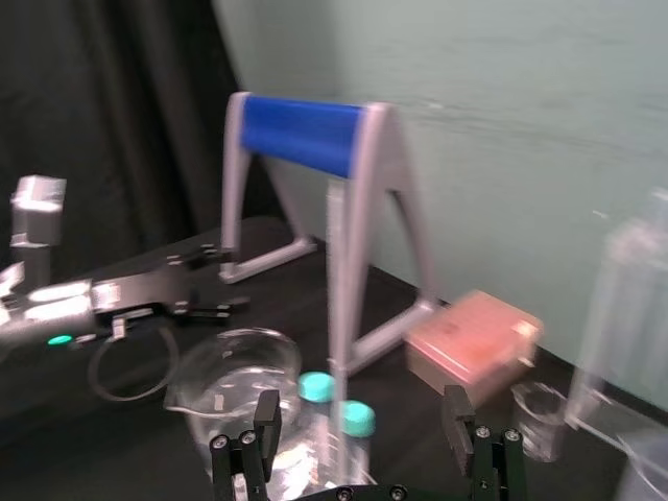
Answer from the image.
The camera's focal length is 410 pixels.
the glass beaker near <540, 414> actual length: 66 millimetres
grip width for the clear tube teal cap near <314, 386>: 24 millimetres
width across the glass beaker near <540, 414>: 37 millimetres
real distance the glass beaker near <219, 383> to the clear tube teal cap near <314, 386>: 106 millimetres
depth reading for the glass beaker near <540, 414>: 353 millimetres
